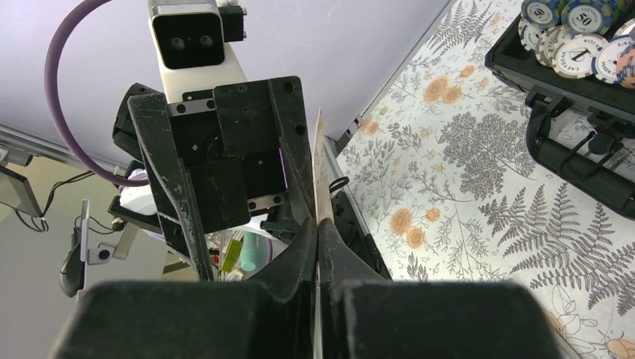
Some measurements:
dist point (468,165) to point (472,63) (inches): 6.6
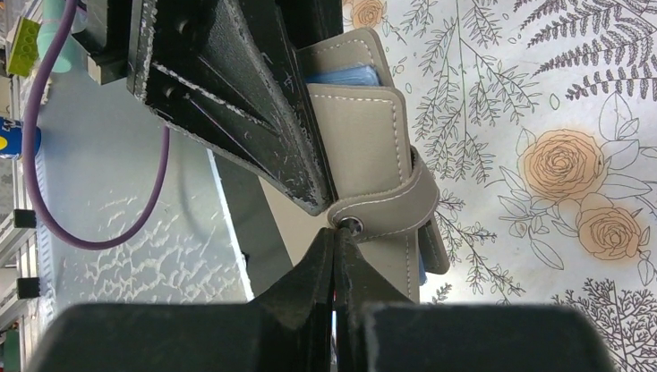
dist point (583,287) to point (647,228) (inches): 1.6
